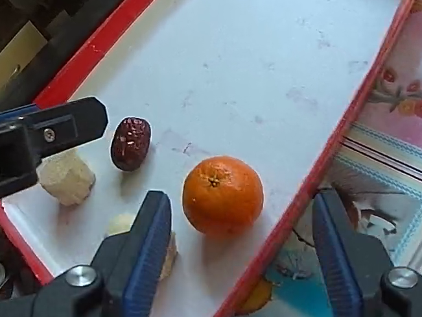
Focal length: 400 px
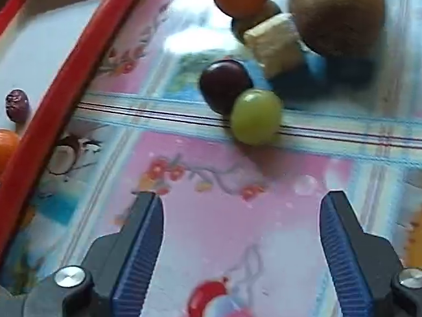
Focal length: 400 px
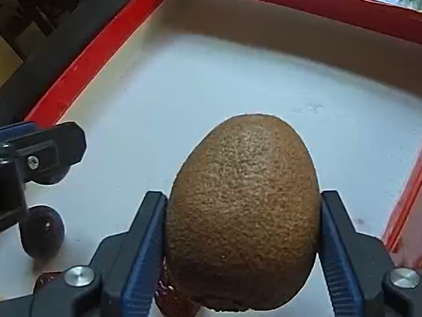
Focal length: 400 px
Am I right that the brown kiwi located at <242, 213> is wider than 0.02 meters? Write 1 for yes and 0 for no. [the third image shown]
1
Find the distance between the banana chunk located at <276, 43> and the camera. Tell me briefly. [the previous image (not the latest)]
Approximately 0.196 meters.
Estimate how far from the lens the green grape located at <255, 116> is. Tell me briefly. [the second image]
I'd estimate 0.179 meters.
